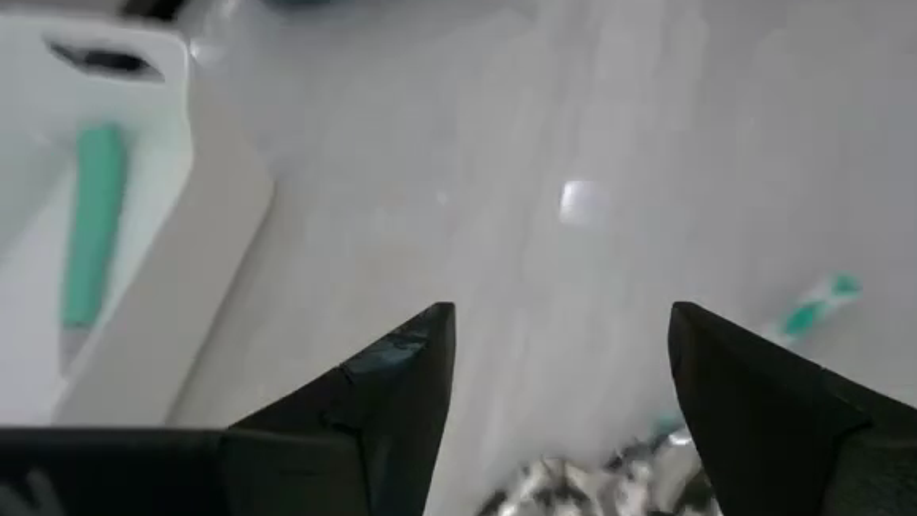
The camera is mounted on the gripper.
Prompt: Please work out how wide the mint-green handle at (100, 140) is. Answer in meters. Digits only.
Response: 0.021

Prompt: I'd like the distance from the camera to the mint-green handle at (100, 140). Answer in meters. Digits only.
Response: 0.256

